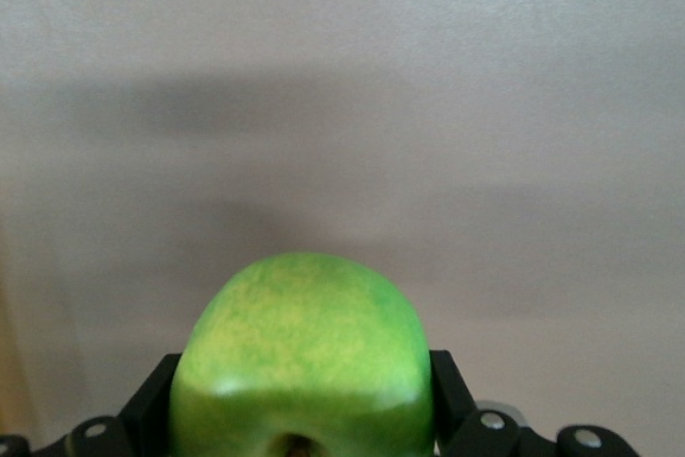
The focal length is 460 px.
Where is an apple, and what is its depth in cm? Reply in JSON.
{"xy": [302, 379], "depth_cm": 10.9}
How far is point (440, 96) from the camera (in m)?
0.23
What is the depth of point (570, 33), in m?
0.22
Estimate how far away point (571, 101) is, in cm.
23.4
